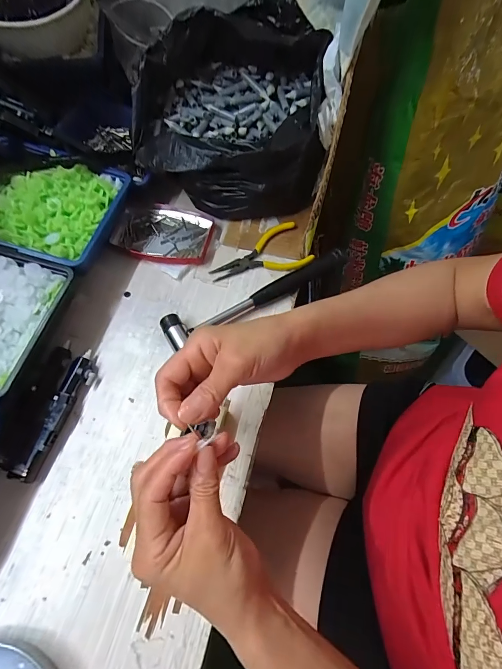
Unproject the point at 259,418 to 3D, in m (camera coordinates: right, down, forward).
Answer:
(0.009, 0.084, 0.345)

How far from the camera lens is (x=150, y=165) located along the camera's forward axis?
1.335 ft

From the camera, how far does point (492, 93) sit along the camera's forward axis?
1.299 feet

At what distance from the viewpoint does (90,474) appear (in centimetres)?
32.7

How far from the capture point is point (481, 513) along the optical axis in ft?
0.75

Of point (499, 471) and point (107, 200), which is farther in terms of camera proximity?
point (107, 200)

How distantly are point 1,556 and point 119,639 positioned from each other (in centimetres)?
14.3

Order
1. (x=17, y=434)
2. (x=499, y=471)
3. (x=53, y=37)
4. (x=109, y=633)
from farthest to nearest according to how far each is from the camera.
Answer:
(x=53, y=37) > (x=17, y=434) > (x=109, y=633) > (x=499, y=471)

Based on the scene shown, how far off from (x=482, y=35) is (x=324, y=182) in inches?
9.03

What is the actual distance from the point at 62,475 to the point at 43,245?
0.24 metres

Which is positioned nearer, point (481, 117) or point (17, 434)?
point (17, 434)

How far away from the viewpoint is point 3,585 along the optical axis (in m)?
0.30

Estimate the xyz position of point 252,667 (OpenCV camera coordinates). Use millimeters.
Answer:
(1, 199, 208)

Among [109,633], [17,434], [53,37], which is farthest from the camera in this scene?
[53,37]

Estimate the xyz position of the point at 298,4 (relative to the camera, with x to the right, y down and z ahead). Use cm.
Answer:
(5.8, -40.4, 40.3)

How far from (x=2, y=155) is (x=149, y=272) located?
20.4cm

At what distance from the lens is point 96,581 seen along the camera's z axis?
0.29 meters

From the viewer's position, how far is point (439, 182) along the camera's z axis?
0.49m

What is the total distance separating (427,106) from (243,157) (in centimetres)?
23.4

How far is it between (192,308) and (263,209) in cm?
15.9

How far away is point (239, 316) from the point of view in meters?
0.39

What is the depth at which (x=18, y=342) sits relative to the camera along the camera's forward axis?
13.37 inches

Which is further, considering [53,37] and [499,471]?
[53,37]
